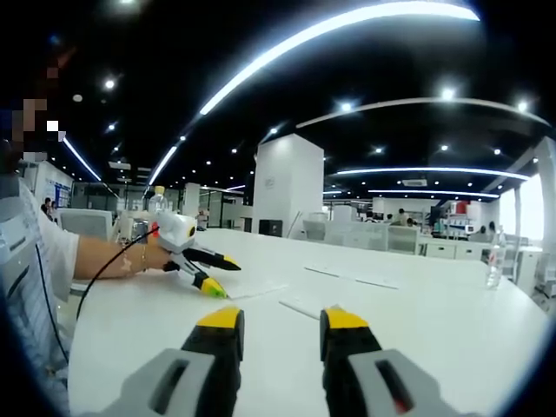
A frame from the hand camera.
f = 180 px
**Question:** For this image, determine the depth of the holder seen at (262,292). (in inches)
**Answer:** 13.7

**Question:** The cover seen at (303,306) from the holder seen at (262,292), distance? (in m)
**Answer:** 0.092

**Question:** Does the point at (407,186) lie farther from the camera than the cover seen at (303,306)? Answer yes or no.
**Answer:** yes

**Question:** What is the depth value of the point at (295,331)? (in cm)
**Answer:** 21.6

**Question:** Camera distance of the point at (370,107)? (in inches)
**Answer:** 81.3

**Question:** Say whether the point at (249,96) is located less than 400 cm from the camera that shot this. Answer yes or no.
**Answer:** yes

